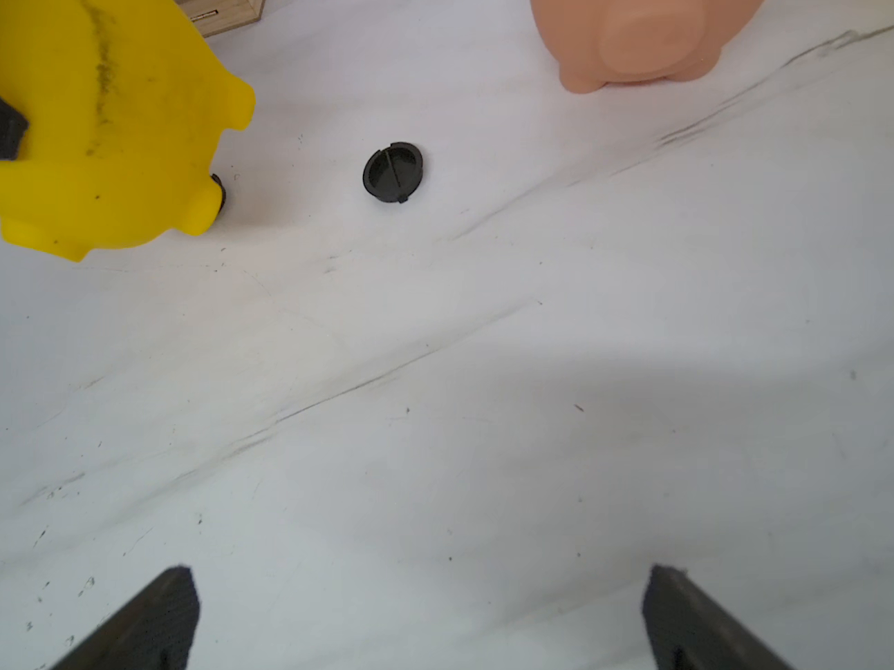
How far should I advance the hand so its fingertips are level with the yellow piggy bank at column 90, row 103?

0.117 m

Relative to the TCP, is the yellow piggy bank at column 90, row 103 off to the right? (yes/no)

No

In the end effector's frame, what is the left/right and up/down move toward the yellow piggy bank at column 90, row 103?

0.116 m to the left, 0.083 m up

